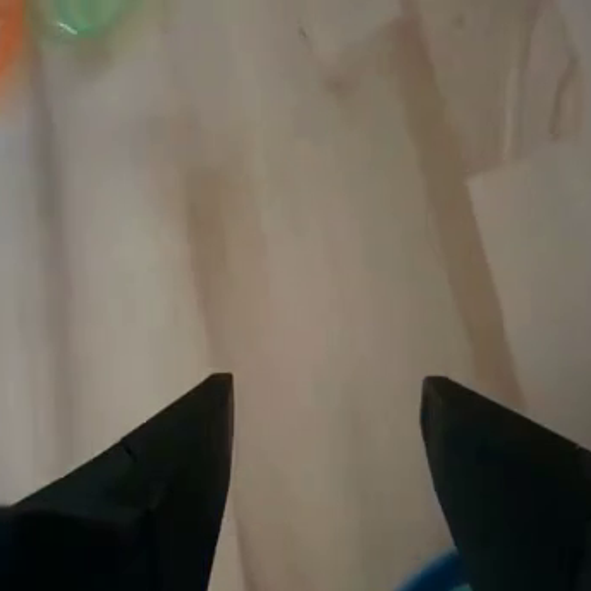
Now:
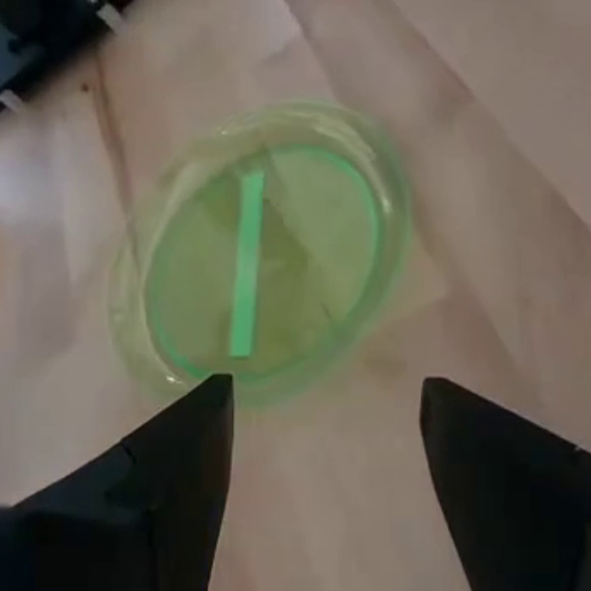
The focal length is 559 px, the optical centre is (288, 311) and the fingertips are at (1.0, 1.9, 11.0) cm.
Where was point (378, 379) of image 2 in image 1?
[333, 98]
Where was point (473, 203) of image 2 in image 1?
out of view
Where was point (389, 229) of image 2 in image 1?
out of view
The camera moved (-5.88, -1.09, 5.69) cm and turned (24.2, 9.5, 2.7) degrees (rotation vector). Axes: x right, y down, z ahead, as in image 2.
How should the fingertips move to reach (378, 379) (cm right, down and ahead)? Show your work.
Same point in image 1: (333, 98)
Lens distortion: small
With the camera's turn undone = (333, 98) rotated by (-24.2, -9.5, -2.7) degrees = (235, 344)
Disparity in x = 235 - 378 = -143 px
Pixels from centre = 235 - 288 = -53 px
Depth = (focal length * move right - pixels from centre * move ahead) / disparity = (559 * (-5.88) - (-53) * 5.69) / (-143) = (-3286.92 - (-301.57)) / (-143) = -2985.35 / (-143) = 20.9 cm
Right of the camera = (x - centre x) * depth / focal length = (378 - 288) * 20.9 / 559 = 3.4 cm
Down from the camera = (y - centre y) * depth / focal length = (379 - 311) * 20.9 / 559 = 2.5 cm
From the fingertips = (right, down, depth) - fingertips = (3.4, 2.5, 20.9) - (1.0, 1.9, 11.0) = (2.4, 0.6, 9.9) cm
Would the fingertips close on that exact spot? no
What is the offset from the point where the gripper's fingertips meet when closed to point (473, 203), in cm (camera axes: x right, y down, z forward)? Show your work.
Same point in image 1: out of view, so can't triangulate
Estimated depth: about 21.9 cm
Right of the camera = (x - centre x) * depth / focal length = (473 - 288) * 21.9 / 559 = 7.2 cm
Down from the camera = (y - centre y) * depth / focal length = (203 - 311) * 21.9 / 559 = -4.2 cm
From the fingertips = (right, down, depth) - fingertips = (7.2, -4.2, 21.9) - (1.0, 1.9, 11.0) = (6.2, -6.1, 10.9) cm
Would the fingertips close on that exact spot? no
